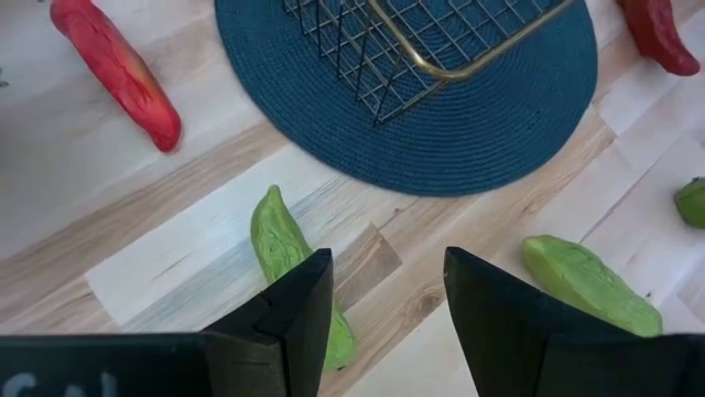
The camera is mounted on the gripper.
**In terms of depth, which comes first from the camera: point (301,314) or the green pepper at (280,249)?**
Point (301,314)

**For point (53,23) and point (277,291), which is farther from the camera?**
Point (53,23)

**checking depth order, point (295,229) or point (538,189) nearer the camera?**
Point (295,229)

